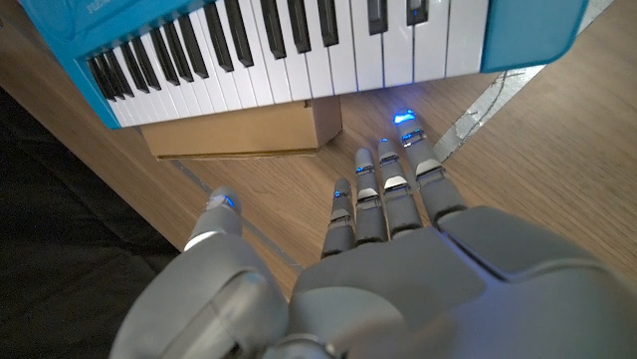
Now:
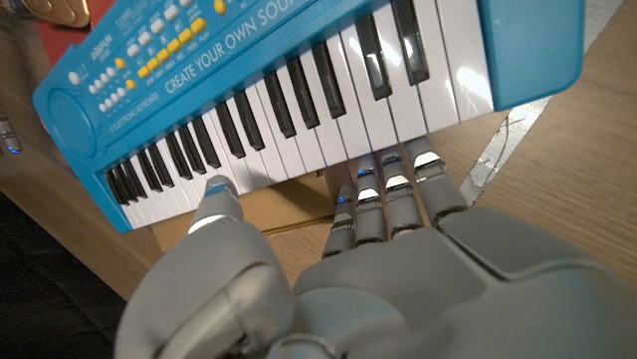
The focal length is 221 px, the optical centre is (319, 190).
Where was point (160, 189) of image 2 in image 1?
[147, 91]
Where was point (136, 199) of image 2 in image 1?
[123, 97]
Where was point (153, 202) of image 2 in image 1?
[140, 103]
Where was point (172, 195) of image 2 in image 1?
[159, 99]
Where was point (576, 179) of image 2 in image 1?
[551, 144]
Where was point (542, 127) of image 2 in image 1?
[538, 85]
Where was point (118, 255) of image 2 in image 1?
[111, 154]
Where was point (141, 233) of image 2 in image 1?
[132, 136]
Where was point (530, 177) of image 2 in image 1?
[510, 136]
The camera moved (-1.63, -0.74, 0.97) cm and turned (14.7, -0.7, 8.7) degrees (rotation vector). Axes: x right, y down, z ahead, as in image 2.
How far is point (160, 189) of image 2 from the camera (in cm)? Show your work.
In image 1: (147, 91)
Lens distortion: small, but non-square pixels can throw off triangulation
Estimated depth ≈ 22.1 cm
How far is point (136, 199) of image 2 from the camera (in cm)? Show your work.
In image 1: (123, 97)
Lens distortion: small, but non-square pixels can throw off triangulation
Estimated depth ≈ 24.3 cm
